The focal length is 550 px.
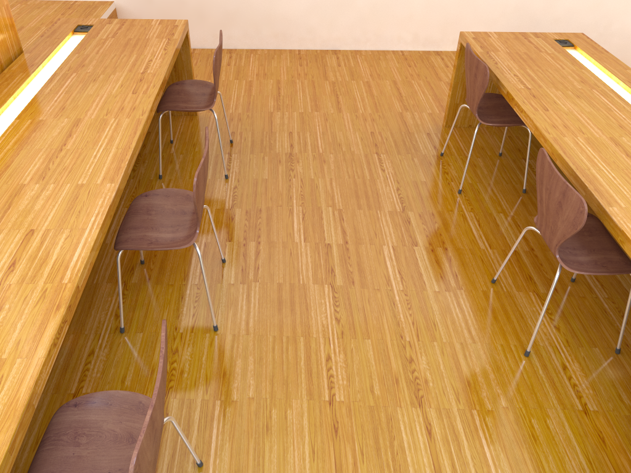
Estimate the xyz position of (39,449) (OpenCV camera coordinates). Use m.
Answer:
(-0.68, 0.53, 1.35)

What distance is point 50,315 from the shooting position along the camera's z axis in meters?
1.37

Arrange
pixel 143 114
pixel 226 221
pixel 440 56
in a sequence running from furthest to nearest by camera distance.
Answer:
1. pixel 440 56
2. pixel 226 221
3. pixel 143 114

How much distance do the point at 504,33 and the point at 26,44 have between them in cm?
301

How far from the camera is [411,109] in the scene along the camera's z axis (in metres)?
3.79

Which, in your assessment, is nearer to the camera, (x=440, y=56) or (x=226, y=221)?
(x=226, y=221)

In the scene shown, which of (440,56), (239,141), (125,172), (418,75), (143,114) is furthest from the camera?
(440,56)

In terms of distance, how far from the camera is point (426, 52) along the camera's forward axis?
4.72 meters

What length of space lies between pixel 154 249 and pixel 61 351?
57cm

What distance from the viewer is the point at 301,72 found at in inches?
168

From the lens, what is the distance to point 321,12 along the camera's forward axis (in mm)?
4514

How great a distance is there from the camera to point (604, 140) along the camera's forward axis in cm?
220

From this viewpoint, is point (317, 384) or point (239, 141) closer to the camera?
point (317, 384)

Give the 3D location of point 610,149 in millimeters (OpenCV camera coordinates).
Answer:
(1156, -340, 2143)

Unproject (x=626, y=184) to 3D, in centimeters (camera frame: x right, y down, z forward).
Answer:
(111, -19, 194)

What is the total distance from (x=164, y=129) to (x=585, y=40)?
8.48ft

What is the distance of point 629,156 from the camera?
6.92 ft

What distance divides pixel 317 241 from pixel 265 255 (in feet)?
0.87

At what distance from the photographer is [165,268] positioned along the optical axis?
2422mm

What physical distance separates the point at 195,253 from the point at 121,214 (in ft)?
1.68

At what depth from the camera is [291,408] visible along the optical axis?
1.88 meters

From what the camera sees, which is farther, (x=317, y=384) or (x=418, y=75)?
(x=418, y=75)

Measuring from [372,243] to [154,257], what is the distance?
3.31 ft
